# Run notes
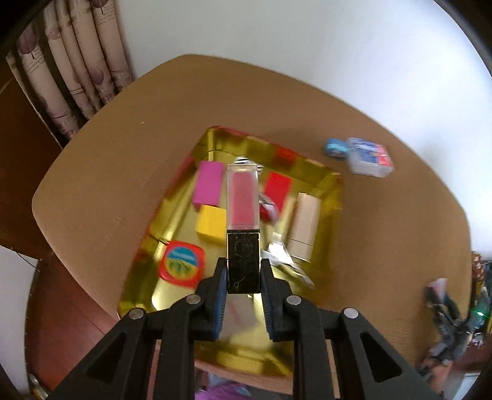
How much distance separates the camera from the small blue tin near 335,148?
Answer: 254 mm
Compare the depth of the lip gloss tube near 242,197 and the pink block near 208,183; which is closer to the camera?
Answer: the lip gloss tube
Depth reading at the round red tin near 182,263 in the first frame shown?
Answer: 175 mm
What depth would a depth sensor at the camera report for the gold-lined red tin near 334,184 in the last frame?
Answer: 209 mm
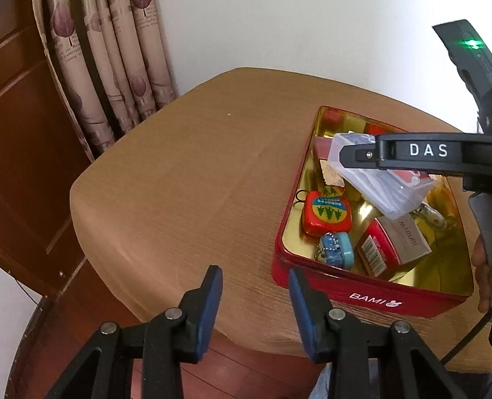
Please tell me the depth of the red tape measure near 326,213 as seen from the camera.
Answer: 193 mm
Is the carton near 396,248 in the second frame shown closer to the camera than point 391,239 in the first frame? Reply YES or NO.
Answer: YES
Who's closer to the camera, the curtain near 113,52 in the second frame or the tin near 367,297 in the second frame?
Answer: the tin
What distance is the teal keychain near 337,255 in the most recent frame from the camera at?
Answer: 141 mm
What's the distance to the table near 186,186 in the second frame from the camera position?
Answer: 271 mm
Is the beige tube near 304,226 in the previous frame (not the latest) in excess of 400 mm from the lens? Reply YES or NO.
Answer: NO
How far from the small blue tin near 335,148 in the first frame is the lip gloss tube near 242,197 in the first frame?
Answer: 217 mm
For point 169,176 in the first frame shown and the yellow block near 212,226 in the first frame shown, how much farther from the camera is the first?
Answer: 55 mm
